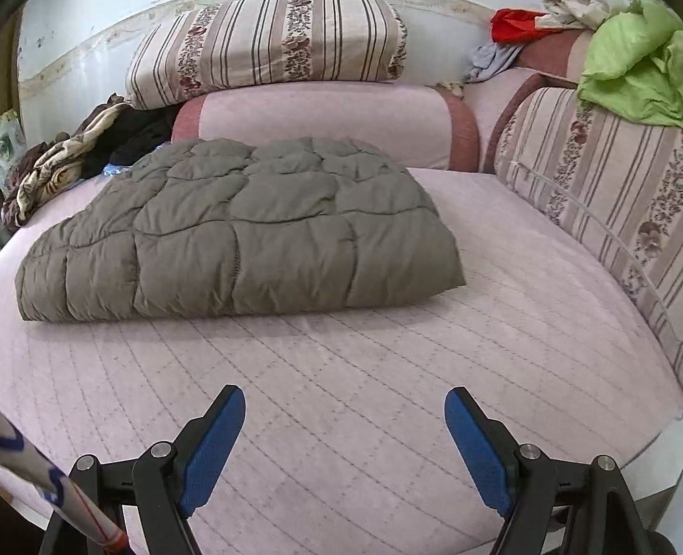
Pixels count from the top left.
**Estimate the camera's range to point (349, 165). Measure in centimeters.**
37.0 cm

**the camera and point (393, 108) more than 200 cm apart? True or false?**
false

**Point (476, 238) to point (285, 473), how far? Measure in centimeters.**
40.6 cm

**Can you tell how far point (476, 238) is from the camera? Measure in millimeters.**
423 mm

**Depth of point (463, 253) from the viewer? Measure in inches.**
15.2 in

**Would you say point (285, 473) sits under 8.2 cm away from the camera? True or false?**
false

